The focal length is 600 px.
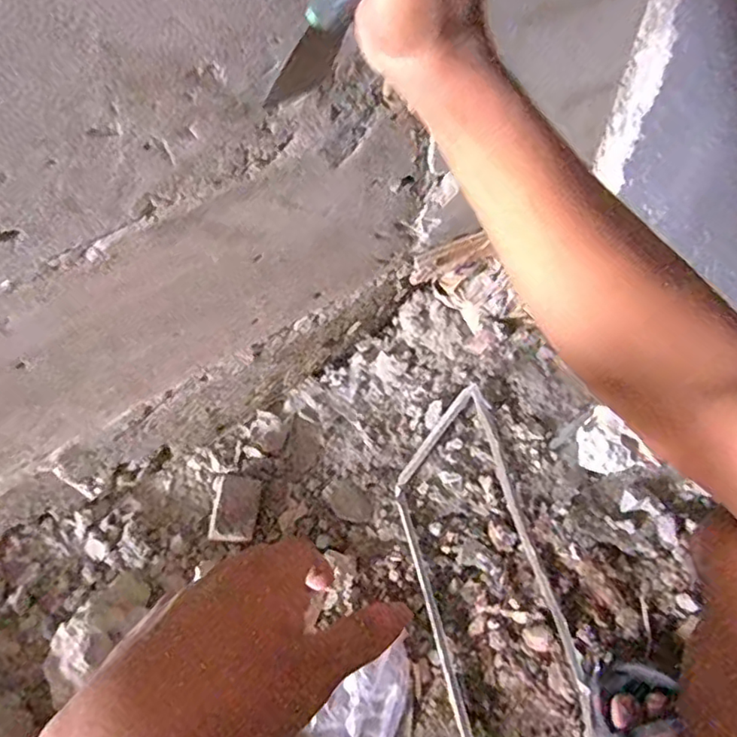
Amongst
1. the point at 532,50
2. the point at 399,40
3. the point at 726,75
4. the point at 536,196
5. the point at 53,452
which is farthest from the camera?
the point at 532,50

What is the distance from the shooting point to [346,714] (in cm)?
57.8

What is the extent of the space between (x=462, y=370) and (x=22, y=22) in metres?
0.56

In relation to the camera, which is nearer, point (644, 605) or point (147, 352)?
point (147, 352)

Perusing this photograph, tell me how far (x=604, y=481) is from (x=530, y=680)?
0.22 meters

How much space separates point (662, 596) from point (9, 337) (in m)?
0.64

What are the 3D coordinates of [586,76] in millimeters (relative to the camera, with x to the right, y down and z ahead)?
(205, -274, 561)

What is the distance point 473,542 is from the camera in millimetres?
644

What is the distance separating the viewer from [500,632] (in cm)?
61.5

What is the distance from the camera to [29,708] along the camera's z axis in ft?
1.83

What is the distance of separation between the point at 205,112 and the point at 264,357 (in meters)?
0.29

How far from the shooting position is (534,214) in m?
0.29

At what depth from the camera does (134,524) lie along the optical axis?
646 mm

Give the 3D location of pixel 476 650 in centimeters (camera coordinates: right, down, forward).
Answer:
(10.9, 28.7, 61.1)

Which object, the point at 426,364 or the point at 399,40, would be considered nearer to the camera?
the point at 399,40

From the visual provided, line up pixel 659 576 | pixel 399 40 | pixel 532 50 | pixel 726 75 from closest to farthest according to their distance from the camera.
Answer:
1. pixel 399 40
2. pixel 726 75
3. pixel 532 50
4. pixel 659 576

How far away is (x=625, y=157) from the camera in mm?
579

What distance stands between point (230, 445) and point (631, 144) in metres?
0.52

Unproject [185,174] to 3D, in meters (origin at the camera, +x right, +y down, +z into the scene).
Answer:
(-0.116, -0.123, 0.378)

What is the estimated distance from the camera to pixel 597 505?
0.66 meters

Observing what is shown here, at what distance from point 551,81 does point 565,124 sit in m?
0.05

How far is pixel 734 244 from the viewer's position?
20.75 inches

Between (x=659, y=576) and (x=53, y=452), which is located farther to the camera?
(x=659, y=576)
